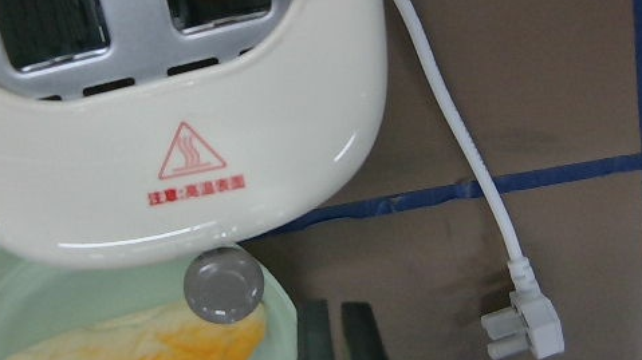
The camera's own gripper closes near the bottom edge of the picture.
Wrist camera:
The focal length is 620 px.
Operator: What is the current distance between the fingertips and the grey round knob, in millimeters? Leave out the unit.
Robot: 45
